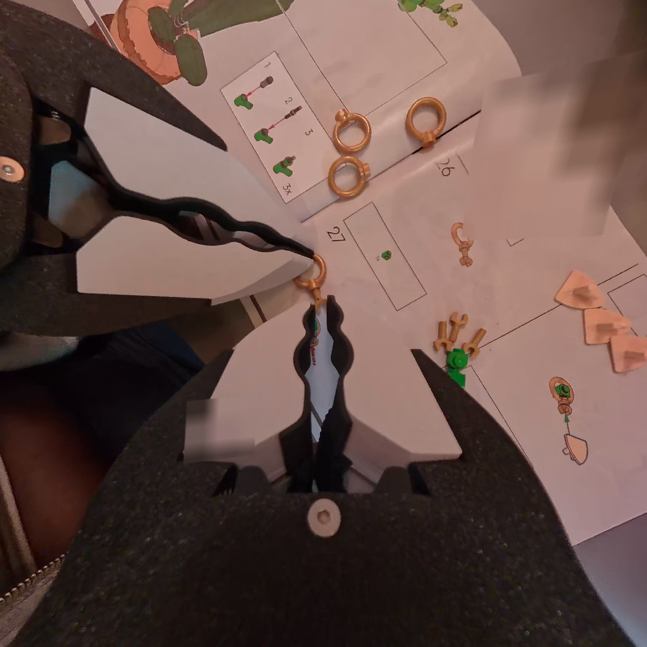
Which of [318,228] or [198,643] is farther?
[318,228]

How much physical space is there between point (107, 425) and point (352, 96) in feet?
0.889

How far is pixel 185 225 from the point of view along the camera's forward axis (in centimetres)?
15.0

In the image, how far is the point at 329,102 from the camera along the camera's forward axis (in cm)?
14.9

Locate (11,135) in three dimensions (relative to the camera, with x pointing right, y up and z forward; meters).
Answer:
(-0.082, 0.050, 0.075)

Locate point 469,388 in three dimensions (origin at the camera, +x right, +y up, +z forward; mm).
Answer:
(71, -32, 135)

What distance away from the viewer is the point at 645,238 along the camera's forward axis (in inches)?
4.96

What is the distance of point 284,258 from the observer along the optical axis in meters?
0.126

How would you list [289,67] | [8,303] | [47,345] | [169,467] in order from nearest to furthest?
1. [169,467]
2. [8,303]
3. [289,67]
4. [47,345]

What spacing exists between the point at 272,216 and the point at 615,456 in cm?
18.7

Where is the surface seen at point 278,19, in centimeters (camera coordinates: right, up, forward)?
(-2.4, 16.7, 15.4)

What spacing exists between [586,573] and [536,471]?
0.157ft

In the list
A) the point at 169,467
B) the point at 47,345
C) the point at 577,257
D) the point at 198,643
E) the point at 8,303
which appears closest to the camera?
the point at 198,643

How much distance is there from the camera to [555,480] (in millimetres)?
127

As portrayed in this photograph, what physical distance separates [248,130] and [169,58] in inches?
2.62

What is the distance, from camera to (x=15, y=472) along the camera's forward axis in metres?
0.161

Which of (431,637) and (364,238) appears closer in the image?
(431,637)

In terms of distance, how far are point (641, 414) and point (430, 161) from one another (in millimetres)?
152

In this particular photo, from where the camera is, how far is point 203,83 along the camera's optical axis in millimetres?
159

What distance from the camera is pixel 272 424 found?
70 mm

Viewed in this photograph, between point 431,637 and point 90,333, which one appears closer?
point 431,637

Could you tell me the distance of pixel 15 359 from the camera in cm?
17.8

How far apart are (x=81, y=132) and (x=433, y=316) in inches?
5.87
